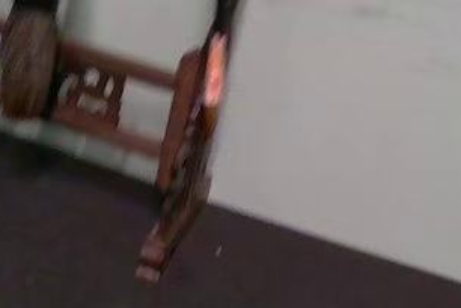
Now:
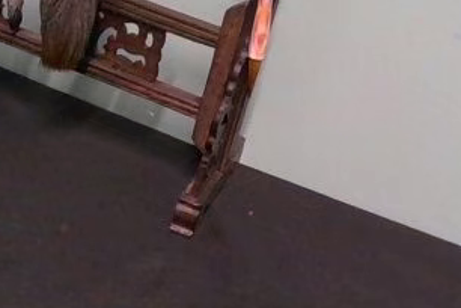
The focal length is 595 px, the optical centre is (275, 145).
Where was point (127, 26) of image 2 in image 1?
[86, 75]
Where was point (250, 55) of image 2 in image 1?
[206, 100]
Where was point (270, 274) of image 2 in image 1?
out of view
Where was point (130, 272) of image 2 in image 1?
out of view
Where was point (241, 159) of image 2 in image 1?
[209, 197]
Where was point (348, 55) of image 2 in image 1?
[306, 91]
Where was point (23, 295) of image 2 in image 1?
out of view
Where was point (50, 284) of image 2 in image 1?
out of view
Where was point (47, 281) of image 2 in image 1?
out of view
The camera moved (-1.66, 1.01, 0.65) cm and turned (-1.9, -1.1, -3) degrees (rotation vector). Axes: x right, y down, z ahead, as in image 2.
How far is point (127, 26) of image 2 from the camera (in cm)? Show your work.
Same point in image 1: (86, 75)
Lens distortion: small
Corrected for the turn = (86, 75) rotated by (1.9, 1.1, 3) degrees = (102, 46)
Shift in x = 102 - 127 = -25 px
Pixels from centre = 102 - 275 = -173 px
Depth = (focal length * move right - pixels from centre * move ahead) / shift = (595 * (-1.66) - (-173) * 0.65) / (-25) = (-987.7 - (-112.45)) / (-25) = -875.25 / (-25) = 35.0 cm
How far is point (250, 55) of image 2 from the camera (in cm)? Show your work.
Same point in image 1: (206, 100)
Lens distortion: small
Corrected for the turn = (206, 100) rotated by (1.9, 1.1, 3) degrees = (220, 77)
Shift in x = 220 - 250 = -30 px
Pixels from centre = 220 - 275 = -55 px
Depth = (focal length * move right - pixels from centre * move ahead) / shift = (595 * (-1.66) - (-55) * 0.65) / (-30) = (-987.7 - (-35.75)) / (-30) = -951.95 / (-30) = 31.7 cm
